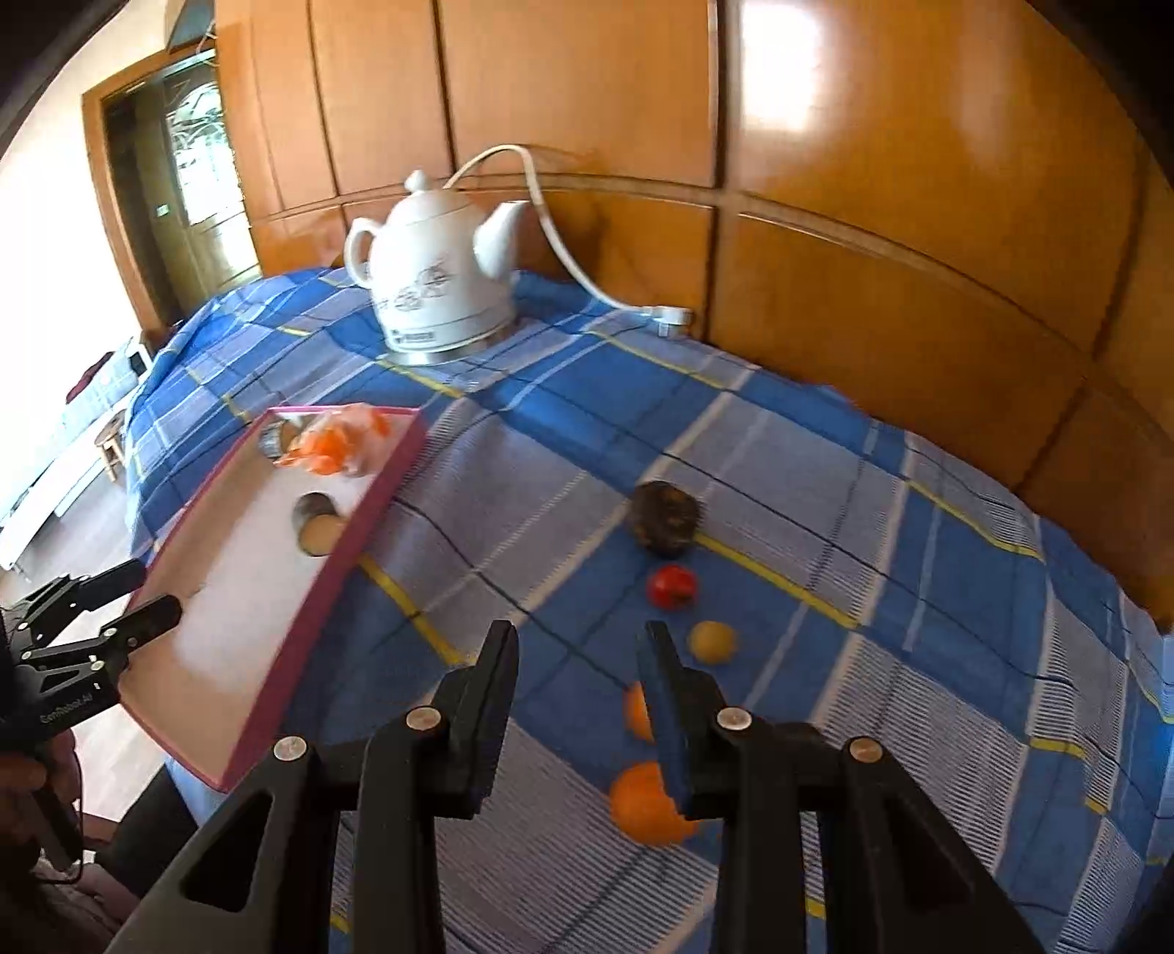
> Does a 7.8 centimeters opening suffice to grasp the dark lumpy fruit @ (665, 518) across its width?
Yep
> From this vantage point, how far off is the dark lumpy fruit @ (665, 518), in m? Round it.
0.26 meters
